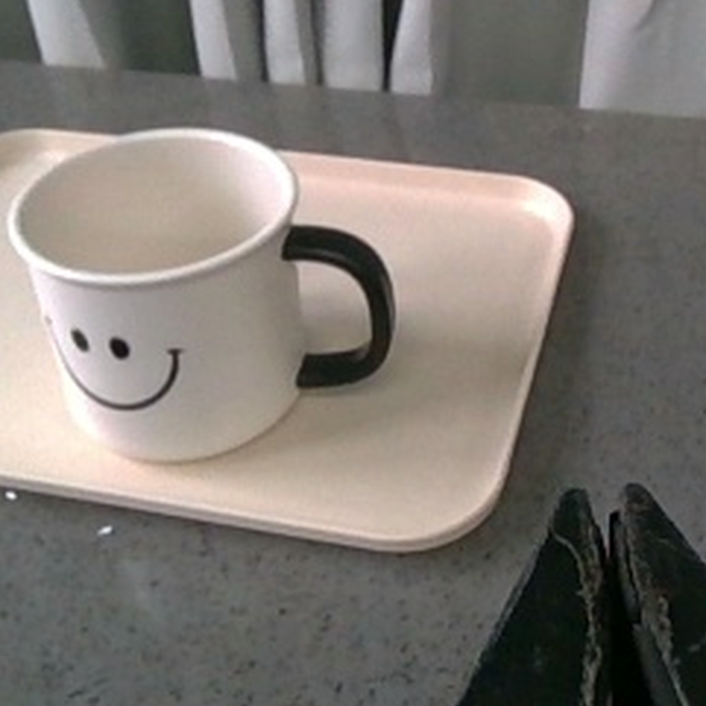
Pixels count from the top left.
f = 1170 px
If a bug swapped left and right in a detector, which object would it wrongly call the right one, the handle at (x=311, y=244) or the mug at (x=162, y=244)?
the mug
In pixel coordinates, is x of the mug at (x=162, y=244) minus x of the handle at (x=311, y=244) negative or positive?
negative
